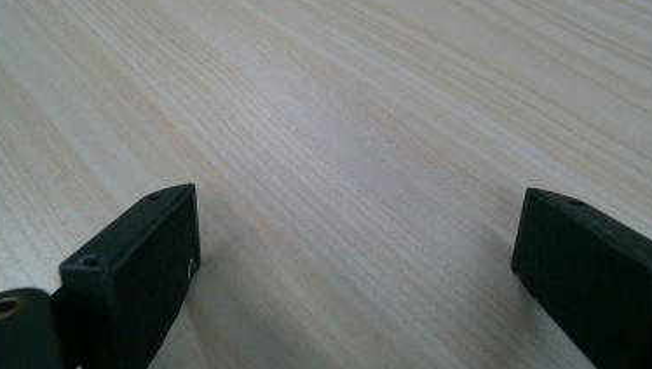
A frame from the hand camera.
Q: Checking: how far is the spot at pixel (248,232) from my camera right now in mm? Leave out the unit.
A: 106
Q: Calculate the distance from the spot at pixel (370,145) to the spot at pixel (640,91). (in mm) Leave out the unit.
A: 96
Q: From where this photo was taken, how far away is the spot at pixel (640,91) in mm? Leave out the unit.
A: 130
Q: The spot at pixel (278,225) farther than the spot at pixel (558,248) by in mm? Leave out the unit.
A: 28
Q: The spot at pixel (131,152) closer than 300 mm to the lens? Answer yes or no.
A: yes
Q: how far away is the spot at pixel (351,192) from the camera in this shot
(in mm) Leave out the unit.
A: 112
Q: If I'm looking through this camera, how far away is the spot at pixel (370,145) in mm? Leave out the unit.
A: 119
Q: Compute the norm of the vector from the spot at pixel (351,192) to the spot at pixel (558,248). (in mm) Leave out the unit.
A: 53
